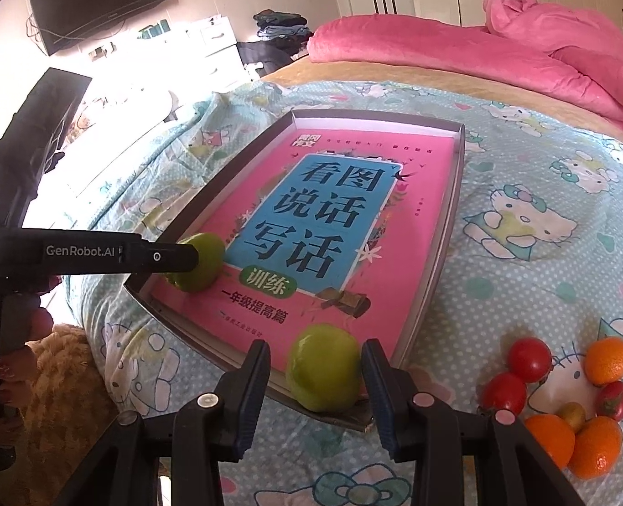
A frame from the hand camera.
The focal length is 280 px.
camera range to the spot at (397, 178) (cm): 25.2
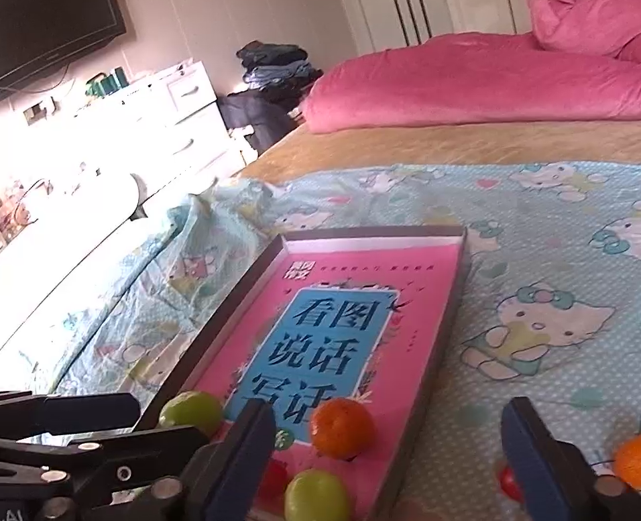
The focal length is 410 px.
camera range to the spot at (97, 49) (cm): 145.0
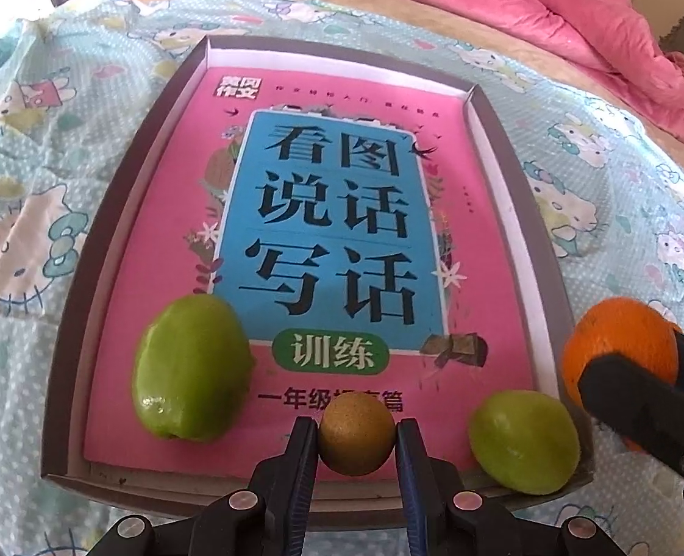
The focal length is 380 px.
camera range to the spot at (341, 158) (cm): 22.5
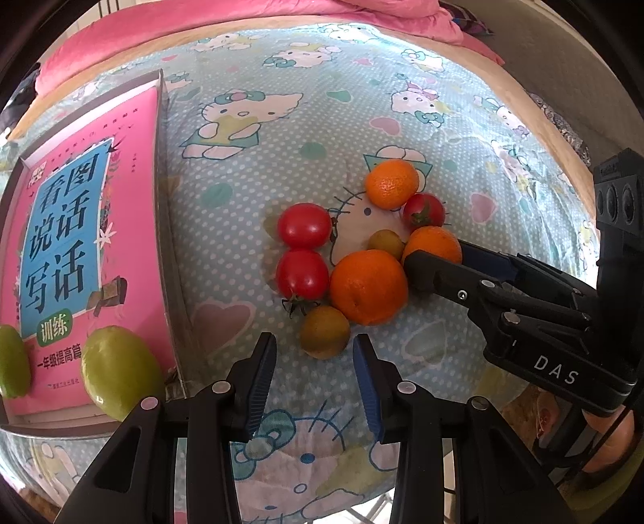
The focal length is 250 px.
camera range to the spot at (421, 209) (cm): 15.0
